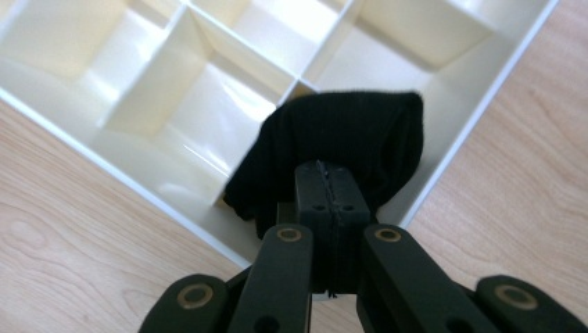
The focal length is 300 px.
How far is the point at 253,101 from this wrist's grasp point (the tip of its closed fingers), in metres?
0.079

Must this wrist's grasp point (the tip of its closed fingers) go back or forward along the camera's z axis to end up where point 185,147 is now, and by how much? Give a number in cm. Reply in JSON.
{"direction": "forward", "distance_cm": 5.7}

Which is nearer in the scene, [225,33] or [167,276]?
[225,33]

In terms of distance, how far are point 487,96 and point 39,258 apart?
233mm

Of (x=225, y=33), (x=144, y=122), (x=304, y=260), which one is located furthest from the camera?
(x=144, y=122)

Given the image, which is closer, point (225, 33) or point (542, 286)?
point (225, 33)

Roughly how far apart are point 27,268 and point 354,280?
19.3 cm

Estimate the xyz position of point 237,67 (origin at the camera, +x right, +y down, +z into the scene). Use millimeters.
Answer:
(-31, -55, 169)

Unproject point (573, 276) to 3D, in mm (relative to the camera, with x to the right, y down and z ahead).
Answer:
(159, 63, 170)

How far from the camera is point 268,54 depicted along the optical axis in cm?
17.1

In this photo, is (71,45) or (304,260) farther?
(71,45)

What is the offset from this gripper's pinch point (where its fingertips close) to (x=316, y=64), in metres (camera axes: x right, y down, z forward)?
(0.003, -0.056, 0.036)

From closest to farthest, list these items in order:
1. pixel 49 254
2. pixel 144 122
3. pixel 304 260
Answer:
pixel 304 260
pixel 144 122
pixel 49 254

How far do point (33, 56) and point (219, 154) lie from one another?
0.322ft

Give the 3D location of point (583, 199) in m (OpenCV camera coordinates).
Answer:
(0.166, 0.019, 0.171)

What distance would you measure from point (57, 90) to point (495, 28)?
20.0cm

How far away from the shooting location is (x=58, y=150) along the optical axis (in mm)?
173

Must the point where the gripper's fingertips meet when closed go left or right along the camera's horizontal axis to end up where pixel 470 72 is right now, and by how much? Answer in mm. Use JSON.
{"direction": "right", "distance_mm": 67}

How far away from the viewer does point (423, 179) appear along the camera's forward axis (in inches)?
3.92

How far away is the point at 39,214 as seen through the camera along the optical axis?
0.172 m

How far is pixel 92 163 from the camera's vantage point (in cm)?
17.3

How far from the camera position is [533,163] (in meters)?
0.172

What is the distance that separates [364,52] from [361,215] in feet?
0.410

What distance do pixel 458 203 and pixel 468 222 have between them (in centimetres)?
1.2

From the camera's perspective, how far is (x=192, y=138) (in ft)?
0.558

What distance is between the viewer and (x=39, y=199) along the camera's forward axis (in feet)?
0.565

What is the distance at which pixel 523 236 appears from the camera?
171 mm
